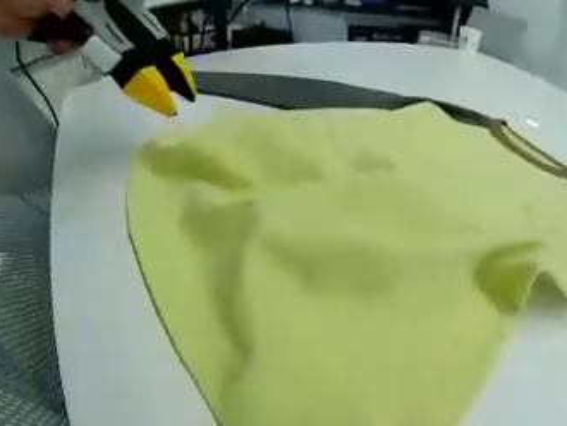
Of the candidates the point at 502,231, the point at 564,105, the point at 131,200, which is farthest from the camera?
the point at 564,105

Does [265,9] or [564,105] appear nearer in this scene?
[564,105]

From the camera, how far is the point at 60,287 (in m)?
0.178

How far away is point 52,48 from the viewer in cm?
26.2

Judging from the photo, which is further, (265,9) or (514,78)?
(265,9)

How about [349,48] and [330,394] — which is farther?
[349,48]

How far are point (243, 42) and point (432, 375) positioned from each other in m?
2.996

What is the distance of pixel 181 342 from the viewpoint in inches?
5.82

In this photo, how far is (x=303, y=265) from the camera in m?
0.179

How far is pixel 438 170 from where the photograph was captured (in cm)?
27.0

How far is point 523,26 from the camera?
169.8 cm

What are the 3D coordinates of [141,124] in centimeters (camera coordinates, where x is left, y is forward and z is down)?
(15.2, 36.8, -10.1)

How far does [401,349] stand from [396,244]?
0.066 meters

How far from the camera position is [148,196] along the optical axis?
24.4cm

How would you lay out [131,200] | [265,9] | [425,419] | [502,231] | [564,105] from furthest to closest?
[265,9] → [564,105] → [131,200] → [502,231] → [425,419]

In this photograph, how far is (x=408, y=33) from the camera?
2.243 m

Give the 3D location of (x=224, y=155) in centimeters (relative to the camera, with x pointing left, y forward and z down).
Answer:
(4.3, 26.0, -4.3)

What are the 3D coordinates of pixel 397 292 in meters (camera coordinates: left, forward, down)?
(-0.056, 0.169, 0.038)

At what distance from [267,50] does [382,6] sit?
2319 millimetres

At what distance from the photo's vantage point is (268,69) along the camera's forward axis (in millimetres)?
539

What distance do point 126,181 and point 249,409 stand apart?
0.209m

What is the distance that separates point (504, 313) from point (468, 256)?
4.1 centimetres

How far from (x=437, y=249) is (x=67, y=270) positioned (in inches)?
8.52
